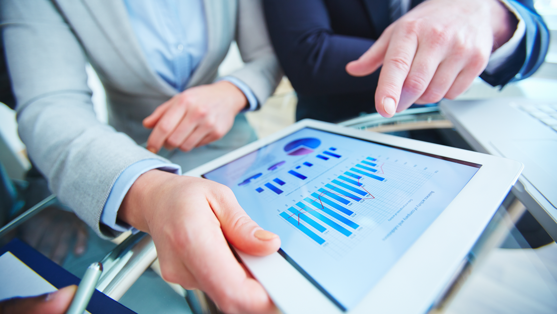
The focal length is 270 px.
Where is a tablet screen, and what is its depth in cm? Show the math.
Position in the image: (343, 203)
Opposite edges: (205, 176), (443, 207)
Size in pixels = √((443 − 205)² + (207 − 176)²) = 240 px
True size ≈ 18.7 cm
Depth = focal length × true size ÷ size in pixels = 270 × 18.7 ÷ 240 = 21.0 cm
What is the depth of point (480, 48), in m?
0.280
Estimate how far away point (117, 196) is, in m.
0.248
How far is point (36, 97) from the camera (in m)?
0.324
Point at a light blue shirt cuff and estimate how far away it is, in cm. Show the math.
Position in the image: (126, 186)
Opposite edges: (102, 223), (156, 159)
Size in pixels = √((156 − 102)² + (223 − 159)²) = 84 px
True size ≈ 7.7 cm
Depth = focal length × true size ÷ size in pixels = 270 × 7.7 ÷ 84 = 24.8 cm
